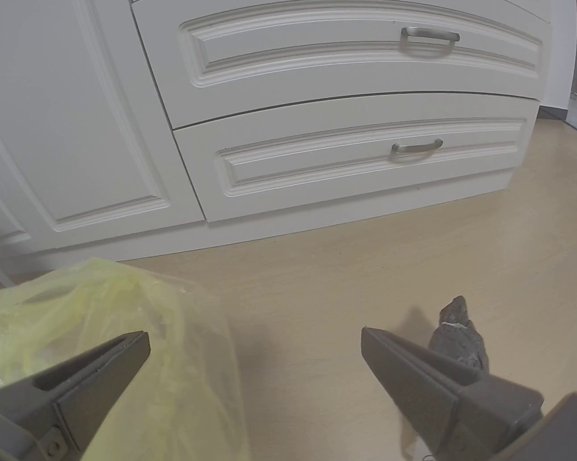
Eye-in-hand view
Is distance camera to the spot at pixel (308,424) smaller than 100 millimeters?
Nope
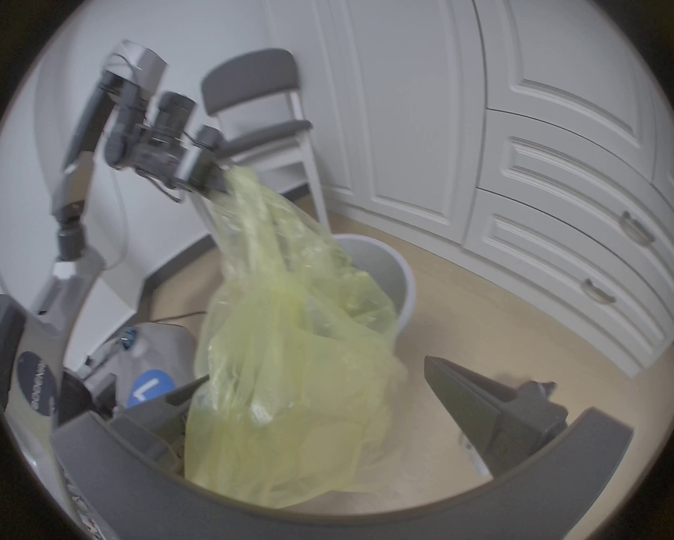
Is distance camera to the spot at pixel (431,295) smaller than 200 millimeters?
Nope
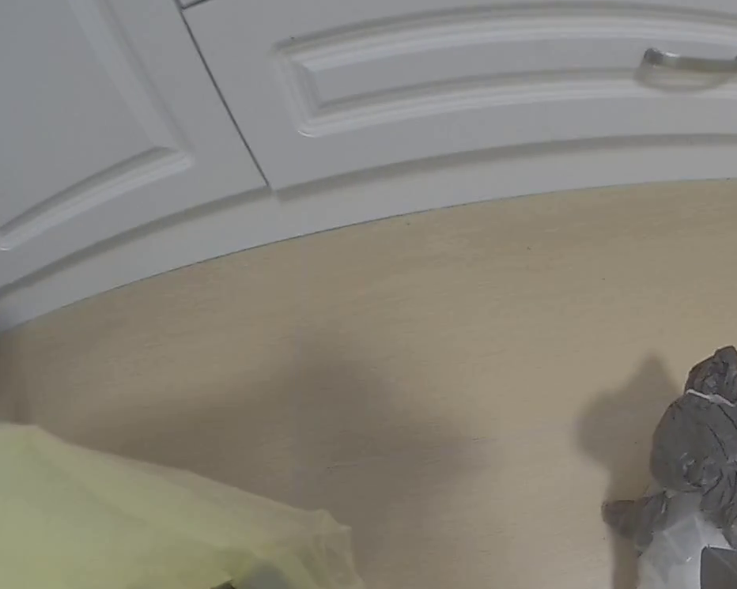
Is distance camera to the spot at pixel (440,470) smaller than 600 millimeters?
Yep
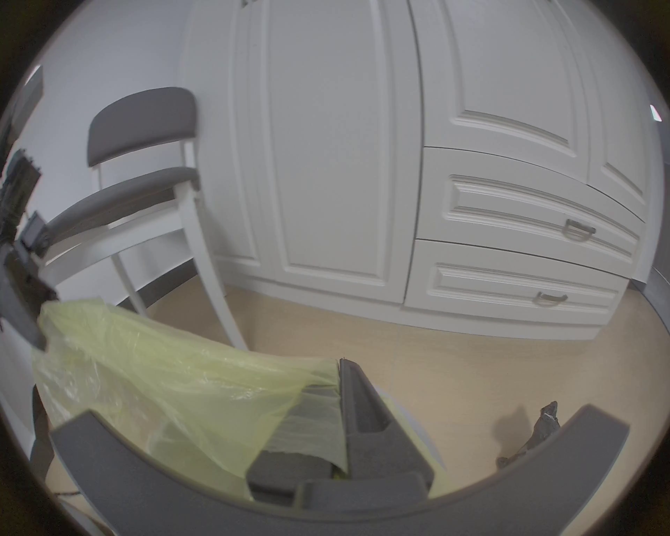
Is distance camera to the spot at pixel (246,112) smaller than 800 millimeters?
Yep
